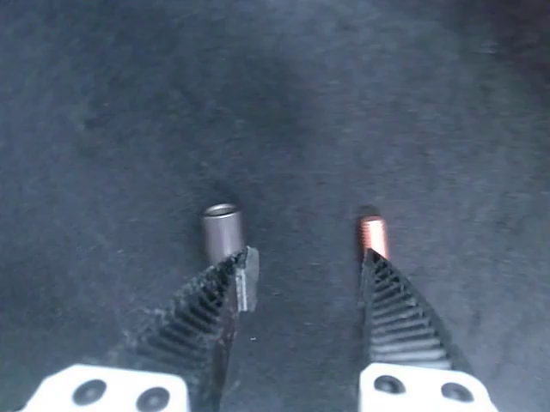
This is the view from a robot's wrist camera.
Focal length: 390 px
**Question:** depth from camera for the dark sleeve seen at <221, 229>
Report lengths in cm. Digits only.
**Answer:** 17.9

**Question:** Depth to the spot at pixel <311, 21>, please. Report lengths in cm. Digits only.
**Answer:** 15.5

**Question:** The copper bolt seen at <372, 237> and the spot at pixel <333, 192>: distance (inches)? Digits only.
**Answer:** 1.0

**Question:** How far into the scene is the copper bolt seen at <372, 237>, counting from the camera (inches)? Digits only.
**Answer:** 6.8

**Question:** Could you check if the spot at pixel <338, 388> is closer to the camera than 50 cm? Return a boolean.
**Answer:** true

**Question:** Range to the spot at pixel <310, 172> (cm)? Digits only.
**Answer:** 17.3

